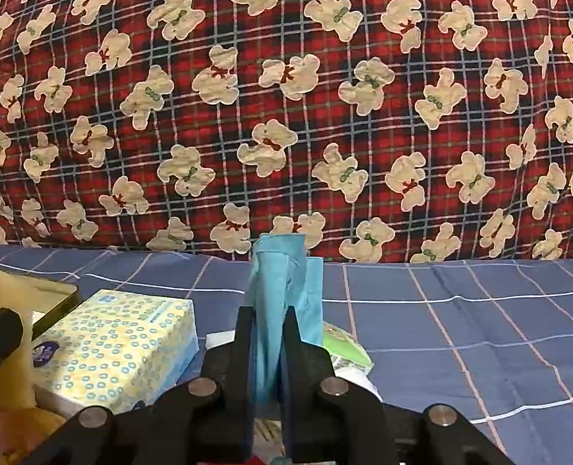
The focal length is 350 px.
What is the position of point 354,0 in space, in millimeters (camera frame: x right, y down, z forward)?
(91, -292, 369)

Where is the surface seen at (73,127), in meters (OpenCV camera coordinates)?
(-0.299, -0.149, 0.416)

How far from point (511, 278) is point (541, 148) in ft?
0.66

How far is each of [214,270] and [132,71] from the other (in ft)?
0.92

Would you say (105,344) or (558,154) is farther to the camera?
(558,154)

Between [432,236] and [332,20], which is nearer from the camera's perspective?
[332,20]

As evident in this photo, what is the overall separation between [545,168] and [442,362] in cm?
36.7

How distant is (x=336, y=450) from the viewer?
6.8 cm

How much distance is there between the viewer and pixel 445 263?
463 mm

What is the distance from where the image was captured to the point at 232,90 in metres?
0.41

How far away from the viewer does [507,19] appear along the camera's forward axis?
1.172 feet

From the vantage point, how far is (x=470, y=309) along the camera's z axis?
348 millimetres

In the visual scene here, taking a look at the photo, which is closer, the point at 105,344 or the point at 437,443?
the point at 437,443

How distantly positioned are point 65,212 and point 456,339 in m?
0.55

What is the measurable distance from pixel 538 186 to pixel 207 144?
48.6 centimetres

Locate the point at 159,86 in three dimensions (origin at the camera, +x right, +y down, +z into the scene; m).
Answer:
(-0.159, -0.185, 0.399)

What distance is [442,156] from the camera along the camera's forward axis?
1.424ft

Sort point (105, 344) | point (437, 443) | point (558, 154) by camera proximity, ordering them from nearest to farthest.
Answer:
point (437, 443), point (105, 344), point (558, 154)

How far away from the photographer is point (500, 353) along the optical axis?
26.6 cm

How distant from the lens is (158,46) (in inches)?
14.93

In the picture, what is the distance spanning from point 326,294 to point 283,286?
11.65 inches

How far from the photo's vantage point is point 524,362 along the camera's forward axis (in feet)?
0.81

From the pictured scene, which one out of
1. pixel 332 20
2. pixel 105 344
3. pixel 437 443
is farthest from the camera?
pixel 332 20
